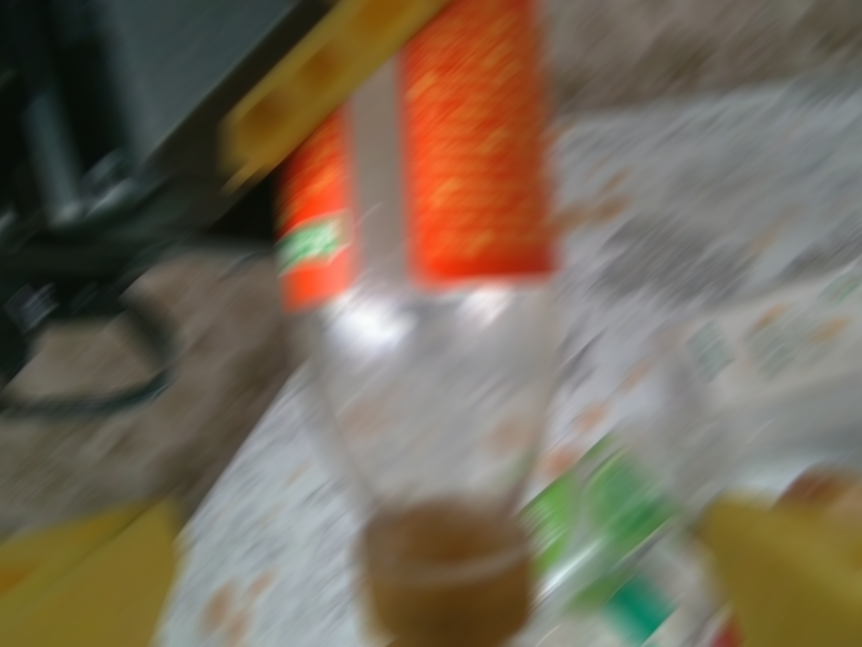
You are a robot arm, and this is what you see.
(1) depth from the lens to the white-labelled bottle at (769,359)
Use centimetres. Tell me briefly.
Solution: Close to 27.1 cm.
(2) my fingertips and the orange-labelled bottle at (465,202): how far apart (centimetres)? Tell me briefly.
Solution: About 5.6 cm straight-line.
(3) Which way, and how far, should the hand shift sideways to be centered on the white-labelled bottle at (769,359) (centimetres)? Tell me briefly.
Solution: Around 17.4 cm to the right.
